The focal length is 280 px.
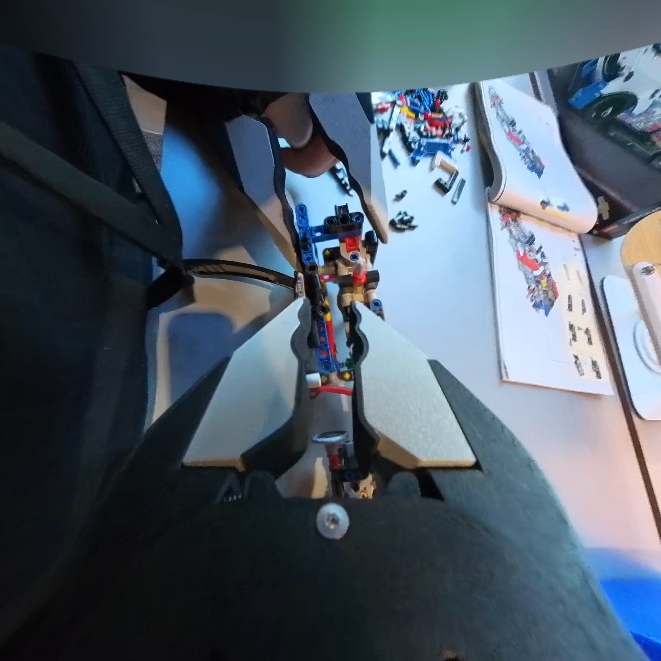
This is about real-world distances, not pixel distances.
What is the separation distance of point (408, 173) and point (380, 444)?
36.6cm

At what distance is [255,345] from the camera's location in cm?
10.1

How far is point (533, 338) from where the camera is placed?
351 mm

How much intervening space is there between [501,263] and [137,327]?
15.89 inches

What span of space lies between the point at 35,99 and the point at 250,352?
16.5 cm

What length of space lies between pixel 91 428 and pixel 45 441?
0.082ft

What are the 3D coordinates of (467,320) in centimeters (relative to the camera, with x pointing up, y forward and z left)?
(1.1, 32.4, -16.0)

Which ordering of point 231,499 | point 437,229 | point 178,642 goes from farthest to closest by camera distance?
point 437,229, point 231,499, point 178,642

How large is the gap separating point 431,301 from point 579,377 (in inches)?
9.35

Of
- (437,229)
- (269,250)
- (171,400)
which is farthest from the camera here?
(437,229)

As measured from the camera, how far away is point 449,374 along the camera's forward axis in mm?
89

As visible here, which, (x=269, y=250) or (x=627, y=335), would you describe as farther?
(x=627, y=335)

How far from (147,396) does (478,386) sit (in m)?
0.314

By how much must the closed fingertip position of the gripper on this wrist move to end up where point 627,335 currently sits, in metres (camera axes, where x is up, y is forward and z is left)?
(-0.022, 0.274, -0.458)

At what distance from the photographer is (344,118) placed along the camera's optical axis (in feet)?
0.509

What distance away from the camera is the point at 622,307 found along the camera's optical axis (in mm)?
442

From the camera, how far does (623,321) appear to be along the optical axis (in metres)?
0.433

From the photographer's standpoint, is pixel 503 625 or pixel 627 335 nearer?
pixel 503 625

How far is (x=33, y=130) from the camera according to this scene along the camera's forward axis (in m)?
0.132

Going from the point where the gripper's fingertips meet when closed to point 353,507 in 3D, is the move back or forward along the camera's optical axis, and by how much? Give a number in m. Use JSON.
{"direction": "back", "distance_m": 0.101}

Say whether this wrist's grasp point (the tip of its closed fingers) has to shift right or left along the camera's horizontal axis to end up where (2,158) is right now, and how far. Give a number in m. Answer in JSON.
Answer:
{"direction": "left", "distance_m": 0.124}

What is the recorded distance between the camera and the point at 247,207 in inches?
10.20

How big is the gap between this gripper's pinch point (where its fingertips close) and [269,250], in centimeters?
13.3

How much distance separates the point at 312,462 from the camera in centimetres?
22.8

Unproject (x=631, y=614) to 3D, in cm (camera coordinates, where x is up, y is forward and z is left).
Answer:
(-23.4, 22.8, -24.7)

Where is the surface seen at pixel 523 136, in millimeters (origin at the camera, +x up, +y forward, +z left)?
(305, 437, -304)

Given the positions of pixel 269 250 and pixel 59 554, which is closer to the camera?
pixel 59 554
